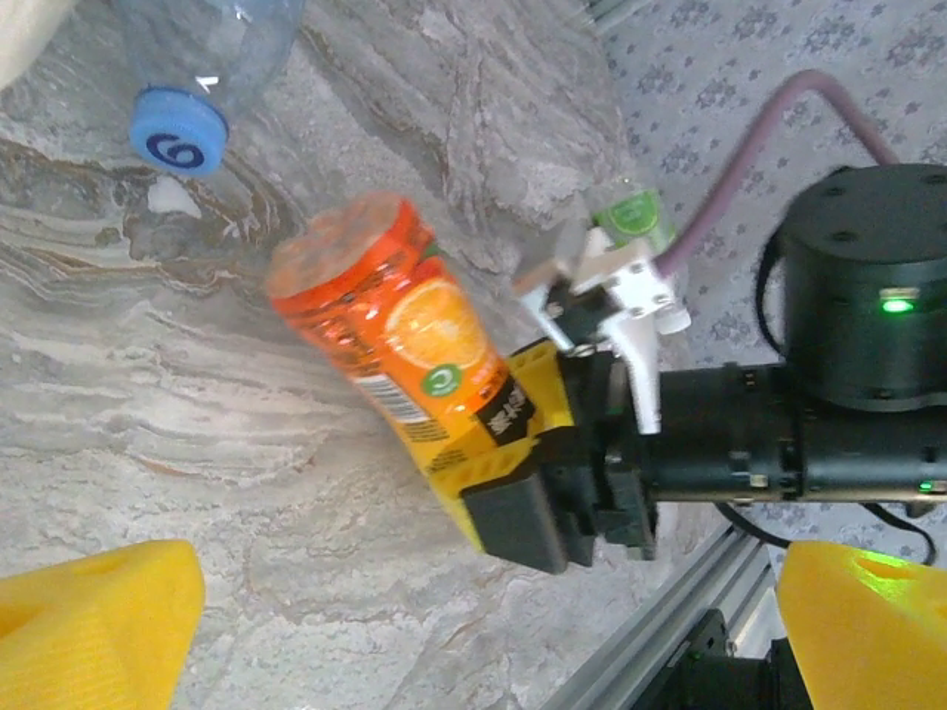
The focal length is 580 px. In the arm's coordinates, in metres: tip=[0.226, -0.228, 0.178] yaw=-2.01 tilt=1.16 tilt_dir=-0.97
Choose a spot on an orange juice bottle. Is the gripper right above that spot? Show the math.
Orange juice bottle: pixel (363, 287)
Spot straight below the gripper: (110, 607)
Offset right in the picture ~ 0.023 m
Offset up in the picture ~ 0.099 m
Picture right, in the arm's axes = (cos(yaw), sin(yaw)) = (cos(-2.01), sin(-2.01)) = (-0.425, -0.905)
Picture up, in the arm's axes = (-sin(yaw), cos(yaw)) = (0.905, -0.425)
Move = offset right * picture right + offset up * picture up = 0.023 * (-0.425, -0.905) + 0.099 * (0.905, -0.425) = (0.080, -0.063) m
Target = tip + move = (0.226, -0.228) + (0.080, -0.063) = (0.306, -0.291) m
Length of the move = sqrt(0.080**2 + (-0.063)**2) = 0.102 m
Lined up (within 0.02 m)? 0.102 >= 0.02, so no
